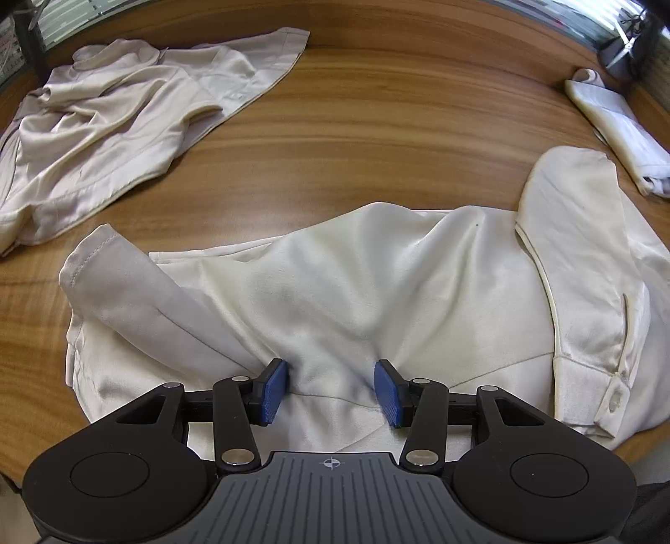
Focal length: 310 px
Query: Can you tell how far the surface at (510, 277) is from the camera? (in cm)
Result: approx. 17.1 cm
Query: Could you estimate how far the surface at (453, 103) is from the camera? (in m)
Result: approx. 0.303 m
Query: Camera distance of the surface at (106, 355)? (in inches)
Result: approx. 5.5 in
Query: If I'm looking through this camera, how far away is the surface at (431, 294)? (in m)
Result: approx. 0.162 m
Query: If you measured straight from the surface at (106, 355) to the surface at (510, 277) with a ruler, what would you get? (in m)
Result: approx. 0.241 m
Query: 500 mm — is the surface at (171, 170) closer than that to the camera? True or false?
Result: true
